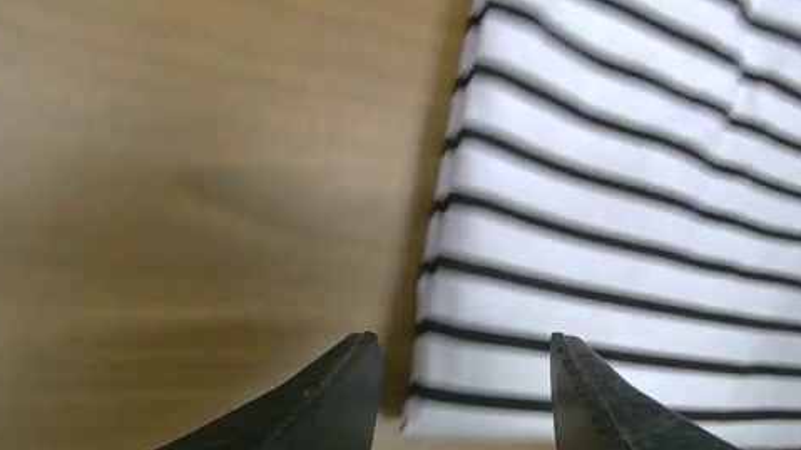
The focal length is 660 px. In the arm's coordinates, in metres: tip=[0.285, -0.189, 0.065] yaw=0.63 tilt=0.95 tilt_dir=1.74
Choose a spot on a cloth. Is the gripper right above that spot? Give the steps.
Cloth: at (691, 74)
Going straight down, the gripper lands at: (377, 320)
Error right in the picture ≈ 0.113 m
Error up in the picture ≈ 0.081 m
Picture right, in the arm's axes = (cos(yaw), sin(yaw)) = (cos(0.63), sin(0.63)) = (0.808, 0.589)
Picture up, in the arm's axes = (-sin(yaw), cos(yaw)) = (-0.589, 0.808)
Move = error right * picture right + error up * picture up = 0.113 * (0.808, 0.589) + 0.081 * (-0.589, 0.808) = (0.044, 0.132) m
Target = tip + move = (0.285, -0.189) + (0.044, 0.132) = (0.329, -0.057) m
Distance to move = sqrt(0.044^2 + 0.132^2) = 0.139 m
Lined up (within 0.02 m)? 0.139 >= 0.02, so no
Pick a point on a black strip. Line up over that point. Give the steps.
Black strip: at (457, 199)
Going straight down, the gripper lands at: (377, 320)
Error right in the picture ≈ 0.019 m
Error up in the picture ≈ 0.034 m
Picture right, in the arm's axes = (cos(yaw), sin(yaw)) = (cos(0.63), sin(0.63)) = (0.808, 0.589)
Picture up, in the arm's axes = (-sin(yaw), cos(yaw)) = (-0.589, 0.808)
Move = error right * picture right + error up * picture up = 0.019 * (0.808, 0.589) + 0.034 * (-0.589, 0.808) = (-0.005, 0.039) m
Target = tip + move = (0.285, -0.189) + (-0.005, 0.039) = (0.280, -0.150) m
Distance to move = sqrt((-0.005)^2 + 0.039^2) = 0.039 m
Already lined up (within 0.02 m)? 0.039 >= 0.02, so no
